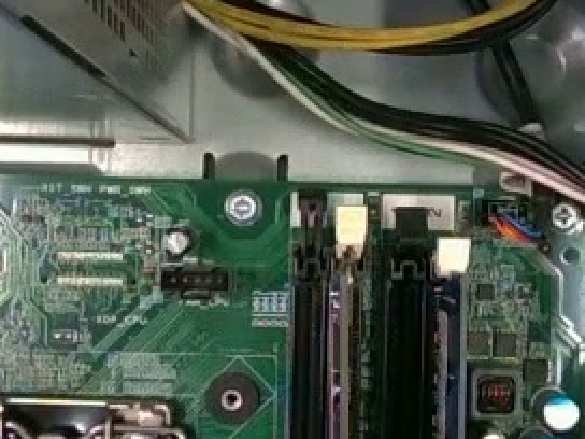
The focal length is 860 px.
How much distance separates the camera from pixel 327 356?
0.182 meters

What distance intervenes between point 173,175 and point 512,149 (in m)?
0.077

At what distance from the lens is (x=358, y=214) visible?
6.83 inches

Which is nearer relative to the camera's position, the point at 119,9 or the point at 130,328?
the point at 119,9

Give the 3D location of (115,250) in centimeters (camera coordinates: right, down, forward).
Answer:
(-4.0, 0.7, 19.2)

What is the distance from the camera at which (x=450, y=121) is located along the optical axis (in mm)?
190

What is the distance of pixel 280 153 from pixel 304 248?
2.6cm

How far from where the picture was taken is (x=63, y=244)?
19.2 centimetres

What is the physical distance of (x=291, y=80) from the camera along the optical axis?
183 mm

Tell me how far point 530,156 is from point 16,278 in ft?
0.384

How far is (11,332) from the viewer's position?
0.191 meters

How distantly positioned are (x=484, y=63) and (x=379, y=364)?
7.4cm

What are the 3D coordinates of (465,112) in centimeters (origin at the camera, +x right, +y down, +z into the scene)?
(4.0, -2.5, 19.8)

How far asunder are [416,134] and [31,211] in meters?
0.088

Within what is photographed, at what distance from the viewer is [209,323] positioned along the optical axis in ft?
0.626

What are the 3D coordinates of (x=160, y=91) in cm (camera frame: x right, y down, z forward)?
(-2.5, -2.4, 15.9)

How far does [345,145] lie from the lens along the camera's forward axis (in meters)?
0.198

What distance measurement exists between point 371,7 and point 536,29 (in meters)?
0.039

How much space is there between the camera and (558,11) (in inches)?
7.87
